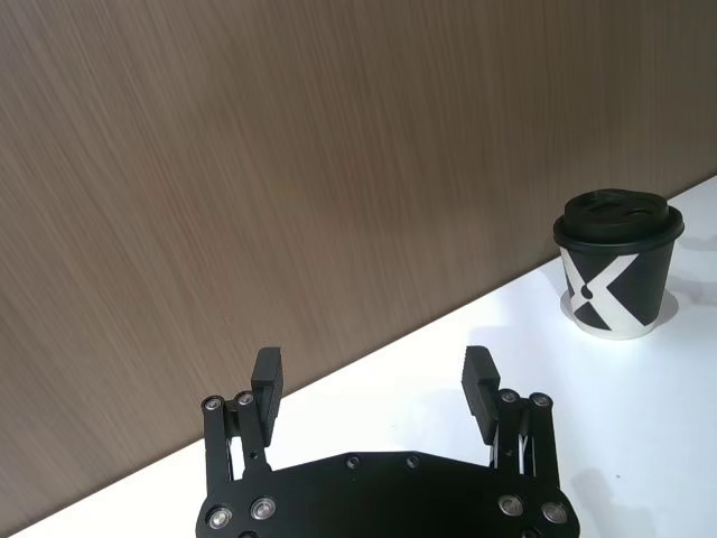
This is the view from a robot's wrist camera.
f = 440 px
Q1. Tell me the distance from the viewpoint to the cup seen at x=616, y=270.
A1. 330 millimeters

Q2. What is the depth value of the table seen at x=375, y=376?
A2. 409 millimeters

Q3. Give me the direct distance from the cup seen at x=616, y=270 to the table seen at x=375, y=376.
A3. 218 millimeters

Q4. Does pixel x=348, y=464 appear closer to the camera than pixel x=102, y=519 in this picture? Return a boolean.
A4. true

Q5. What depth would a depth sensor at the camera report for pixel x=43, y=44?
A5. 270 millimeters

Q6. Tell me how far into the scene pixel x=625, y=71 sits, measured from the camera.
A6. 486 millimeters

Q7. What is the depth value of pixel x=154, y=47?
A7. 295 millimeters

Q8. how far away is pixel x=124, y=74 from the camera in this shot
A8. 292 millimeters

